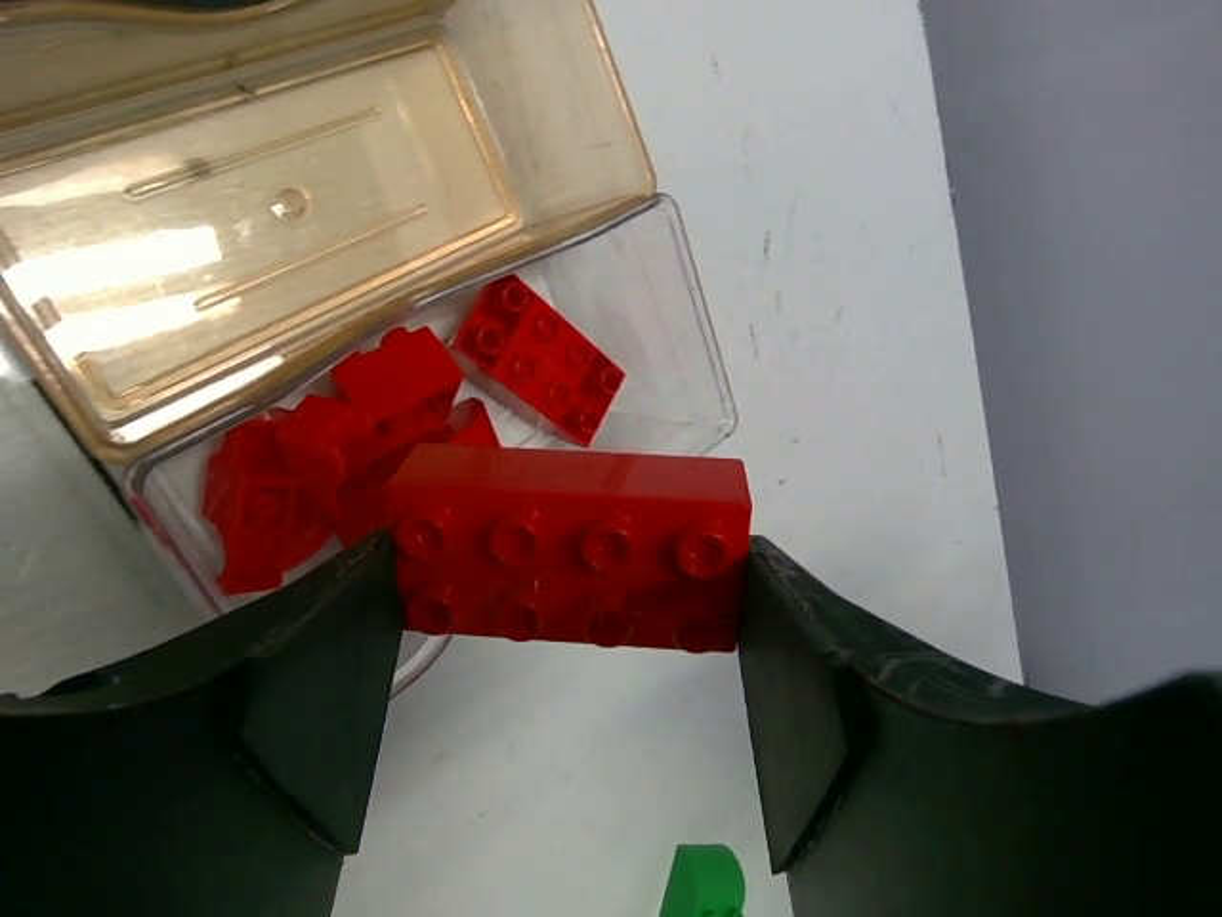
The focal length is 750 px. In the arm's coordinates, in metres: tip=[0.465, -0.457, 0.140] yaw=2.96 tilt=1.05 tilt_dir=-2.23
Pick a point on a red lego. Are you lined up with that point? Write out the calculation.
Red lego: at (520, 342)
Where the gripper would land if lowered straight down: (569, 550)
Offset right in the image ~ 0.042 m, after correcting for the viewing angle (in raw pixels, the point is left of the landing spot)
Offset up in the image ~ 0.055 m
Image right, in the arm's axes = (cos(yaw), sin(yaw)) = (cos(2.96), sin(2.96)) = (-0.984, 0.181)
Image up, in the arm's axes = (-sin(yaw), cos(yaw)) = (-0.181, -0.984)
Move = offset right * image right + offset up * image up = 0.042 * (-0.984, 0.181) + 0.055 * (-0.181, -0.984) = (-0.051, -0.047) m
Target = tip + move = (0.465, -0.457) + (-0.051, -0.047) = (0.414, -0.504) m
Distance to move = sqrt((-0.051)**2 + (-0.047)**2) = 0.069 m
Lined up (within 0.02 m)? 0.069 >= 0.02, so no
